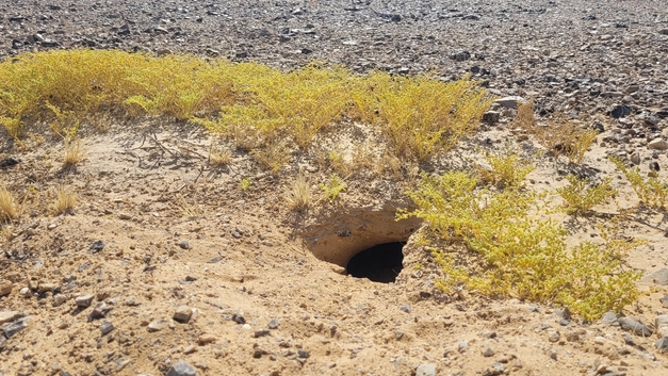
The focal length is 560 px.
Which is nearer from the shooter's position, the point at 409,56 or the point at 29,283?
the point at 29,283

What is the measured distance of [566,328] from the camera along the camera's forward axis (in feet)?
7.76

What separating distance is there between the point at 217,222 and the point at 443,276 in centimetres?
145

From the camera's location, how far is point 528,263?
2.77 m

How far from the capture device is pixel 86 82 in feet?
16.7

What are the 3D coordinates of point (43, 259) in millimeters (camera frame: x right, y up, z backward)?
(-1616, -396, -3134)

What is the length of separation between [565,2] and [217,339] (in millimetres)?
11839

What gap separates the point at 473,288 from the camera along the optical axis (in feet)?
9.40

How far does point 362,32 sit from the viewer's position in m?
8.66

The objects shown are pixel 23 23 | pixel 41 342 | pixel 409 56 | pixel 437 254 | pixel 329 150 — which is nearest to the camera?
pixel 41 342

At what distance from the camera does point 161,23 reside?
9.16 meters

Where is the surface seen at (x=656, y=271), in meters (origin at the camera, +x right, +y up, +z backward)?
(1.75, -0.45, -3.00)

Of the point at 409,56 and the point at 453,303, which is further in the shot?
the point at 409,56

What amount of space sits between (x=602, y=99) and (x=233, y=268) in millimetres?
4087

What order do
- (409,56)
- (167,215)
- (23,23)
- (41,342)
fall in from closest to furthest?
(41,342), (167,215), (409,56), (23,23)

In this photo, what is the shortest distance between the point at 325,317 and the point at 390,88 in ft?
9.47

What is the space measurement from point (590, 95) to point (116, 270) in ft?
15.4

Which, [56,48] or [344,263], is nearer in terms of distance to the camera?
[344,263]

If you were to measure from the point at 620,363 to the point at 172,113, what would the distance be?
3924 millimetres

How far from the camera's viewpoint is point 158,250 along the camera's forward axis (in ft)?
10.4

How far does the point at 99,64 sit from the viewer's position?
5152mm

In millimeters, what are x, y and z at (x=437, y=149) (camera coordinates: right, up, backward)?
(815, 303, -4357)

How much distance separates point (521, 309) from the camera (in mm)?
2558
